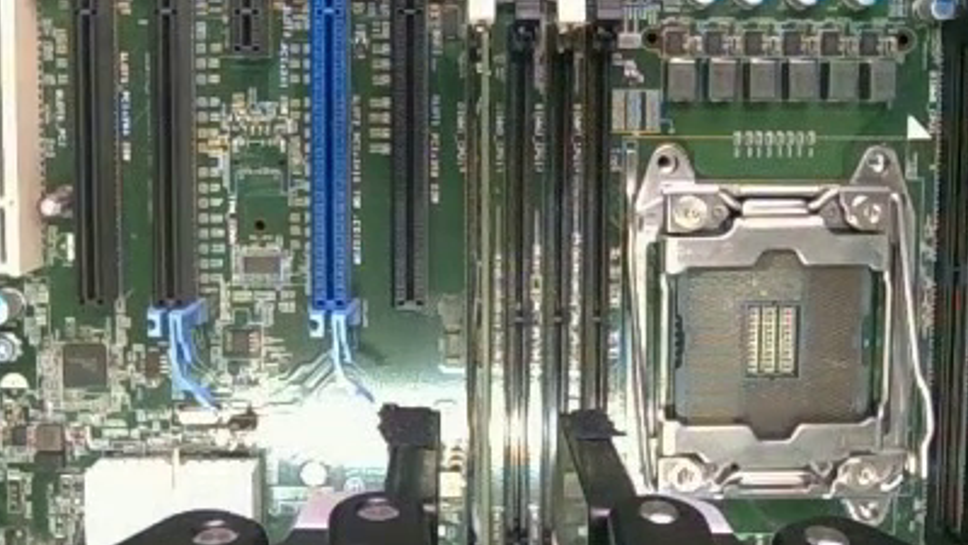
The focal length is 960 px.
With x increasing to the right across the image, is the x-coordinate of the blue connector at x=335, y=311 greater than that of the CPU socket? No
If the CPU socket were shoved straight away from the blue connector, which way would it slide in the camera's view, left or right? Right
